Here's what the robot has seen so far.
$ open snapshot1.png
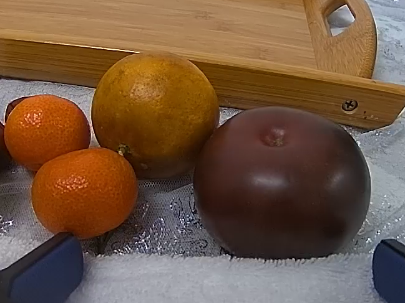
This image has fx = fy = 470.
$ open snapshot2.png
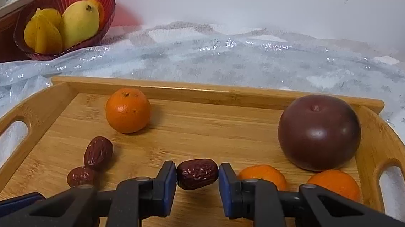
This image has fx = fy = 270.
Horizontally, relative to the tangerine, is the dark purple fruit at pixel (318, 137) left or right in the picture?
Right
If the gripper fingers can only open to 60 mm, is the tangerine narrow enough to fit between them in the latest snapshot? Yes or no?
Yes
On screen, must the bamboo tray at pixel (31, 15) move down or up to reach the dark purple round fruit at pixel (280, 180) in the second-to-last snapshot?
Down
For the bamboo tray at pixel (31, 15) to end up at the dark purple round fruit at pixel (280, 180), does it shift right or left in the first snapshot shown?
Right
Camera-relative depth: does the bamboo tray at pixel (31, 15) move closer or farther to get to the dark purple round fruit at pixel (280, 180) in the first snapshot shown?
Closer
